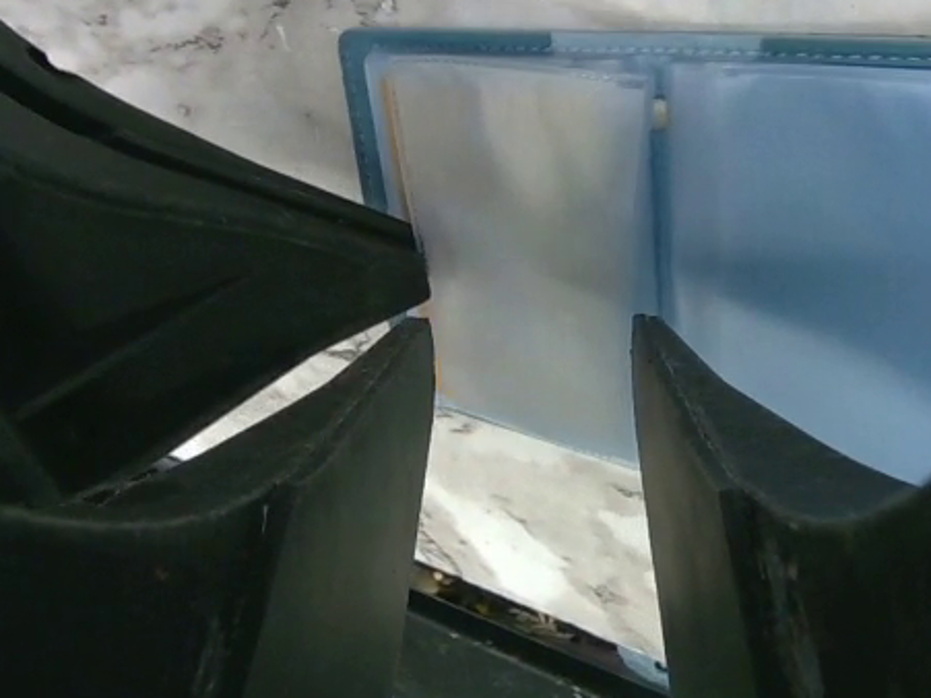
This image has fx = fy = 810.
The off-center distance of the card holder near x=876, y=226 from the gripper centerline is 6 centimeters to the right.
